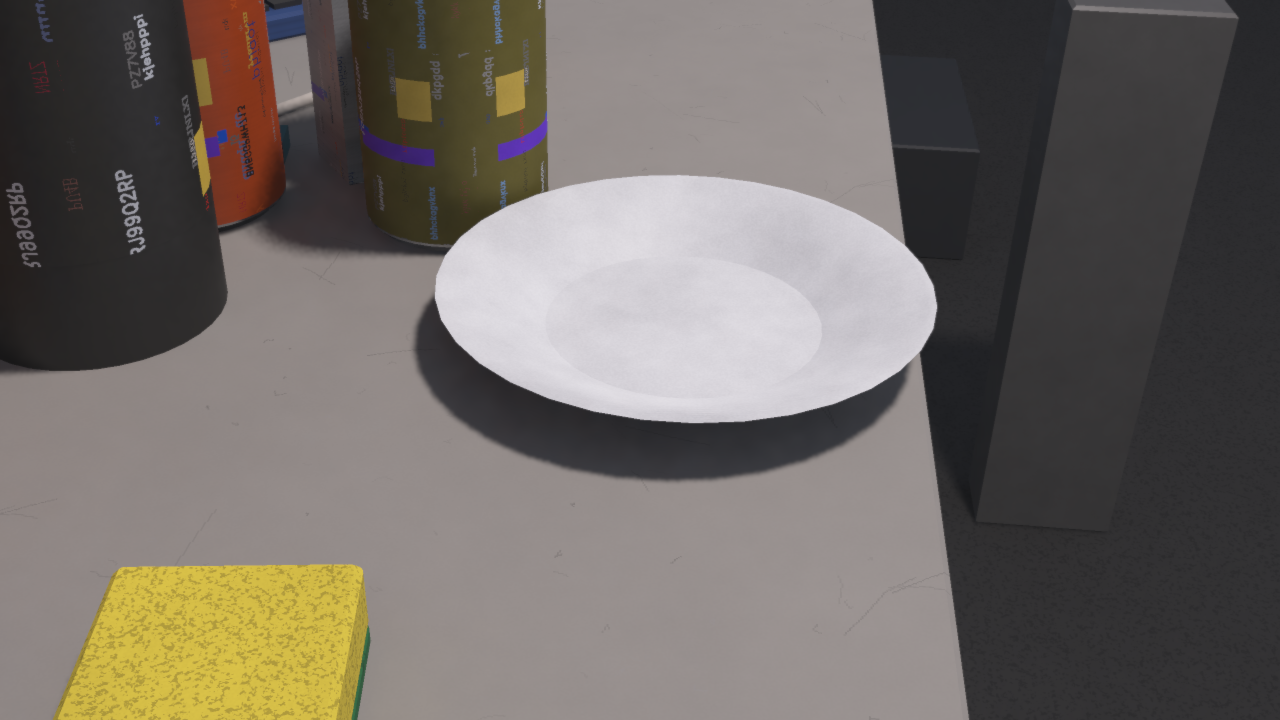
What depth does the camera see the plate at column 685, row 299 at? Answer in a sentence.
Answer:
The plate at column 685, row 299 is at a depth of 20.4 inches.
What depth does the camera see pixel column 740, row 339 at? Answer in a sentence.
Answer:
Pixel column 740, row 339 is at a depth of 19.5 inches.
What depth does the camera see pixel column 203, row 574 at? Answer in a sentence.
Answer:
Pixel column 203, row 574 is at a depth of 13.8 inches.
